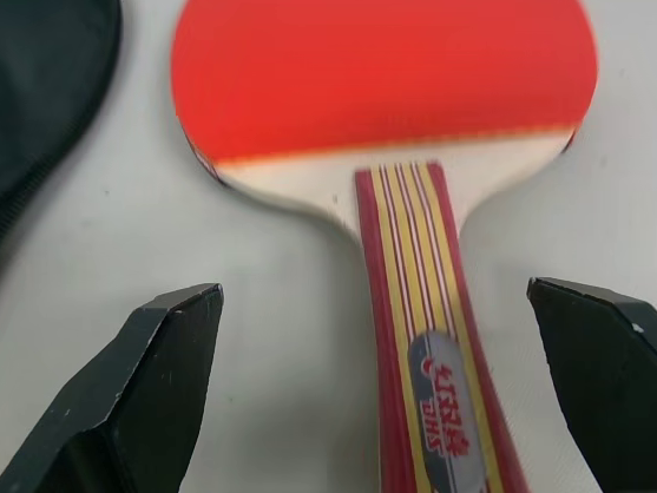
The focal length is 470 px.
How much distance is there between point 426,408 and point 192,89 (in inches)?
4.81

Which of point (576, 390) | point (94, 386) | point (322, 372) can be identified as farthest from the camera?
point (322, 372)

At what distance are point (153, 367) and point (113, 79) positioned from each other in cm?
15.6

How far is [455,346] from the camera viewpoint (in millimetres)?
104

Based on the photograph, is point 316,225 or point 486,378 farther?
point 316,225

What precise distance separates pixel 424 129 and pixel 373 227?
1.68 inches

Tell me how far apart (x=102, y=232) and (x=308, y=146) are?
0.241 ft

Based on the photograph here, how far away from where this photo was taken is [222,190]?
6.13 inches

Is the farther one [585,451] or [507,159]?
[507,159]

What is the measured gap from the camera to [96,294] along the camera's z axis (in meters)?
0.141

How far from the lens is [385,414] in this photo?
0.101 meters

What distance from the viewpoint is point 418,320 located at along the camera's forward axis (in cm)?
10.7

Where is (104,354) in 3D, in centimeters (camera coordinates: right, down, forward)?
(-3.2, 1.6, 6.6)

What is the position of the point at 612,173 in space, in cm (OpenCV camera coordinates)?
(9.2, -2.4, 15.1)

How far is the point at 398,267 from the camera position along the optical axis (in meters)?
0.115

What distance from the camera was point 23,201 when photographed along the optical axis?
5.98 inches

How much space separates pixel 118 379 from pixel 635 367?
0.075 m

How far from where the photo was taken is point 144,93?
17.9 cm

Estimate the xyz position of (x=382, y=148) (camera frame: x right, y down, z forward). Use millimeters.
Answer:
(16, -30, 141)

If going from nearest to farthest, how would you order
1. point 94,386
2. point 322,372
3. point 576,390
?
point 94,386 → point 576,390 → point 322,372

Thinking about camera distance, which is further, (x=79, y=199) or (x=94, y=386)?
(x=79, y=199)

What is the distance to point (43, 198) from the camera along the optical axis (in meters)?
0.158

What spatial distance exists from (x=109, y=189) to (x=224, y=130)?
4.8 cm
